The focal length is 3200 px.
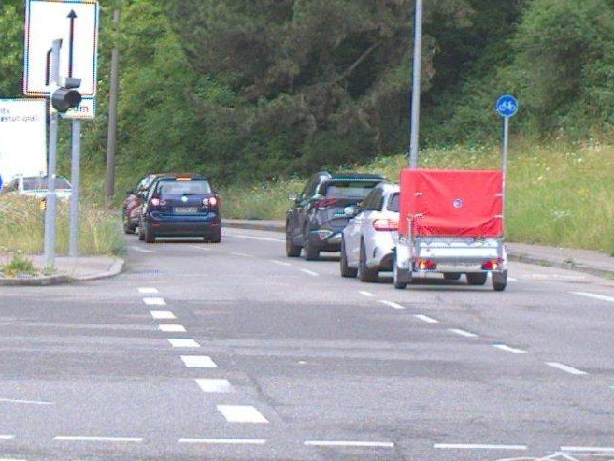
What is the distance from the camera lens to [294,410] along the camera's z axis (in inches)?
821

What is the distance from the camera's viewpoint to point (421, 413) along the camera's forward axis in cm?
2060

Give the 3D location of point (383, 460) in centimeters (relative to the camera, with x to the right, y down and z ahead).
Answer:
(40, 120, 1688)

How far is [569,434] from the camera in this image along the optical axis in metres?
19.1

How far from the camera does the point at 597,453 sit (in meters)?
17.6

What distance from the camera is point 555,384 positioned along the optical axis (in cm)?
2408

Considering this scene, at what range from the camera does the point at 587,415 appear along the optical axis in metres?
20.8

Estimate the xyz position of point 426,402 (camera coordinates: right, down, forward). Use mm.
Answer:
(812, 1158, 21842)

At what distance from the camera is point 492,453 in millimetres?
17647

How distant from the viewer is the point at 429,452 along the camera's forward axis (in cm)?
1750

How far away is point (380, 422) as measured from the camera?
19583 millimetres

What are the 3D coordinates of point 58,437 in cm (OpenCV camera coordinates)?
(-141, 116, 1809)
